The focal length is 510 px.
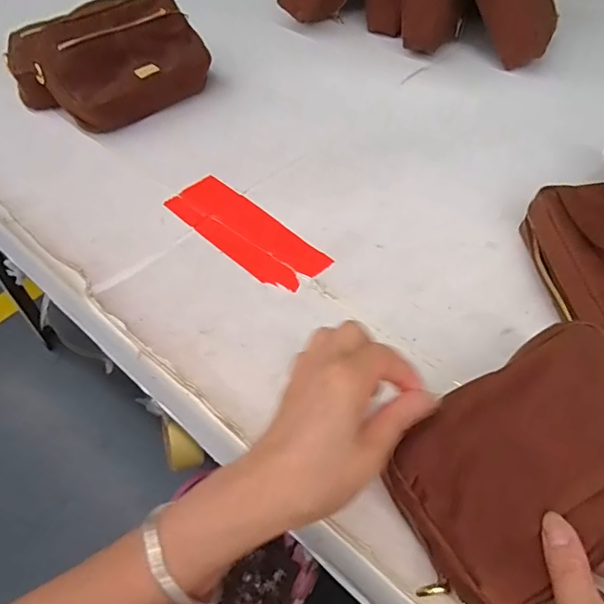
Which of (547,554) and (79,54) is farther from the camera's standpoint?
(79,54)

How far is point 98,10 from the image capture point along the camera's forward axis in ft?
2.126

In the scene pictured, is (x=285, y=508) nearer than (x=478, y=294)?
Yes

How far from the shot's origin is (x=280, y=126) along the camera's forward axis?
0.615 metres

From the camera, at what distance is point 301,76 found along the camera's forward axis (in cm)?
67.9

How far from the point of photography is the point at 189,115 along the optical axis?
65.9 centimetres

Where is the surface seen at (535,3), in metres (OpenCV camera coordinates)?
(0.312, -0.399, 0.687)

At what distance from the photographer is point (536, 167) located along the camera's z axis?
58.8cm

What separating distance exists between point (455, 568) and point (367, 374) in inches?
4.92

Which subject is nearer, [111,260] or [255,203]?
[111,260]

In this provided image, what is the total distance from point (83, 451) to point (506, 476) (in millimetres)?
1472

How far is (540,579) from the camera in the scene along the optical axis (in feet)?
0.941

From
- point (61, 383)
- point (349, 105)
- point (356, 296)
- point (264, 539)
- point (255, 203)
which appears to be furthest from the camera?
point (61, 383)

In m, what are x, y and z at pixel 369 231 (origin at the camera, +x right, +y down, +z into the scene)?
(0.070, -0.074, 0.533)

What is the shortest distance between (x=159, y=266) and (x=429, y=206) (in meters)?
0.292

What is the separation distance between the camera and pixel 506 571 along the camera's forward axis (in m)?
0.287

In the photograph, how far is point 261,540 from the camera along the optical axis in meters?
0.247

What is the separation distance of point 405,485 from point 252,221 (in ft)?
1.077

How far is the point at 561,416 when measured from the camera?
328mm

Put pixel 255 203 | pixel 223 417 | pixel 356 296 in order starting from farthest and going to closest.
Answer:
pixel 255 203 → pixel 356 296 → pixel 223 417

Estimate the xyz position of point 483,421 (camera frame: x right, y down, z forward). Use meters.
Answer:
(0.118, 0.077, 0.328)

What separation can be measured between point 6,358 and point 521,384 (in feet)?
4.626

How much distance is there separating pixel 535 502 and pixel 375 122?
483mm
